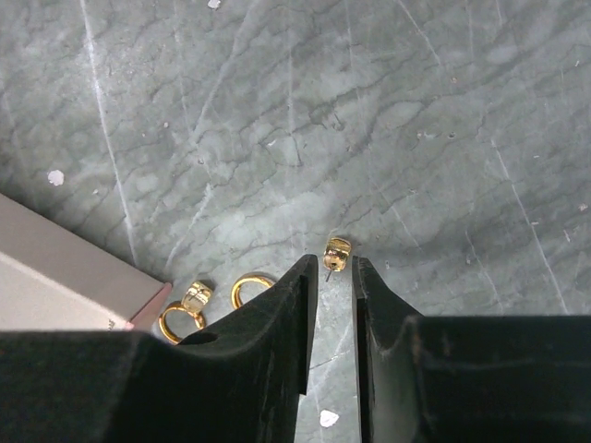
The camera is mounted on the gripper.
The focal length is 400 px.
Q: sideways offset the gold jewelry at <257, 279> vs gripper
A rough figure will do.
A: 0.03 meters to the left
